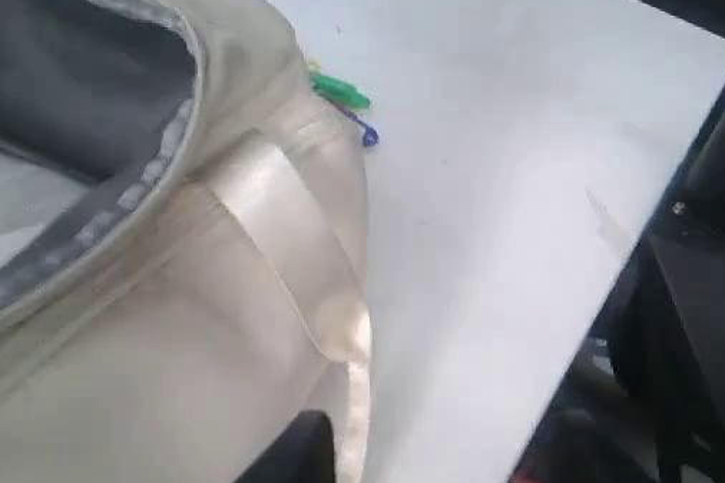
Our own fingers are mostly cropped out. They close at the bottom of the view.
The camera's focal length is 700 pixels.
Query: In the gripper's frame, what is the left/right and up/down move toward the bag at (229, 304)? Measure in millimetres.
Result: 88 mm left, then 45 mm down
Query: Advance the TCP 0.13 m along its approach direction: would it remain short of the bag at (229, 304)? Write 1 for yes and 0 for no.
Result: 1
